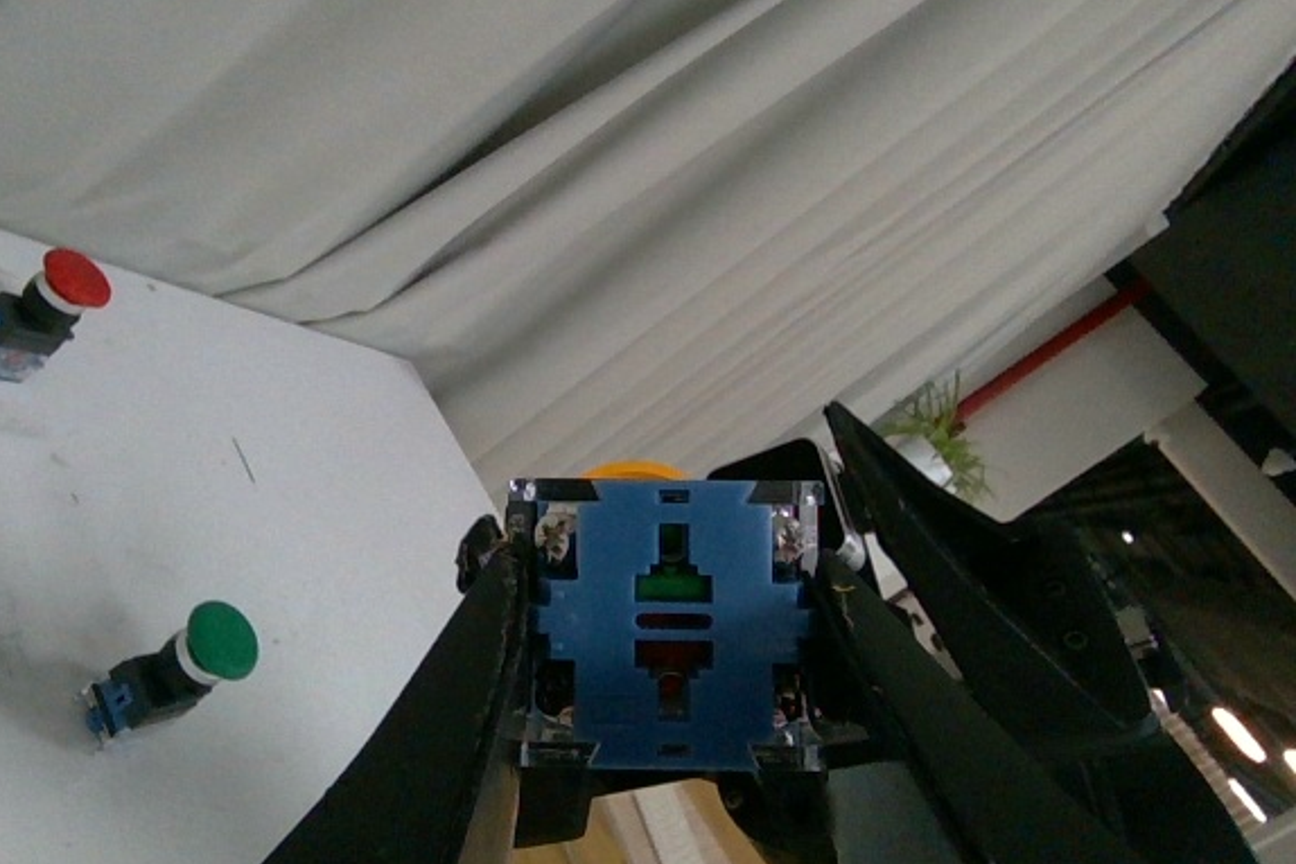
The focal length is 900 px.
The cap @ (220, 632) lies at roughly 39.0 cm from the camera.
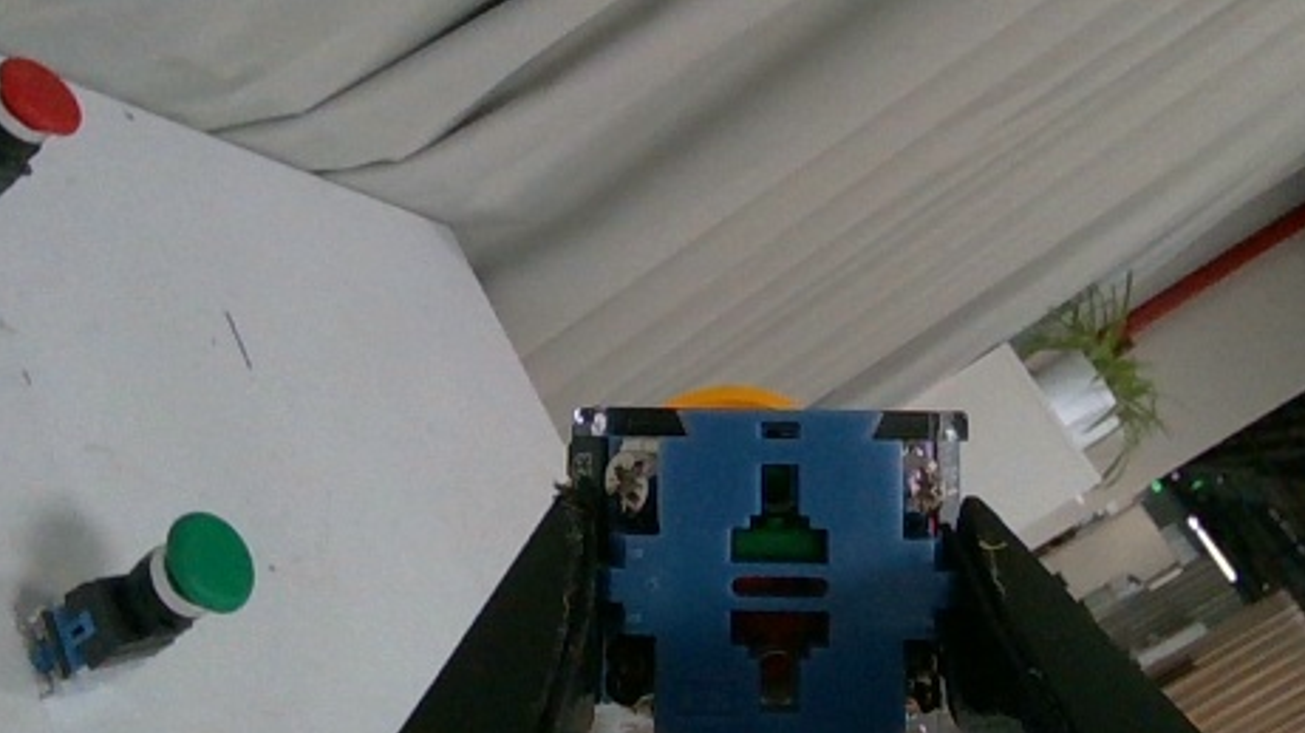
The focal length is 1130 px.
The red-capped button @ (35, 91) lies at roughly 45.8 cm from the camera.
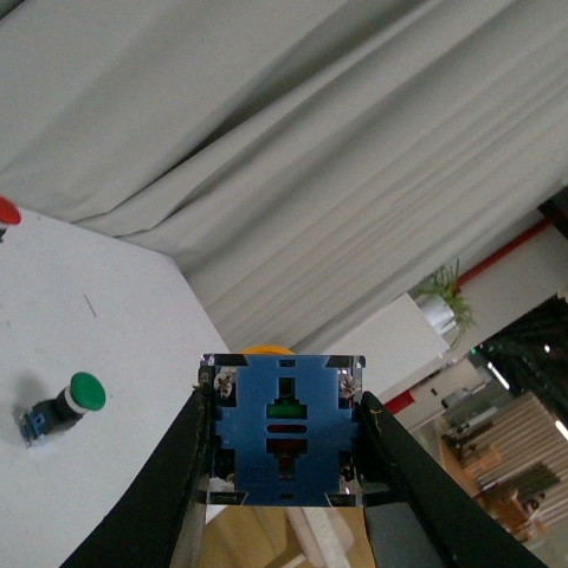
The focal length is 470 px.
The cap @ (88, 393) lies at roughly 40.2 cm from the camera.
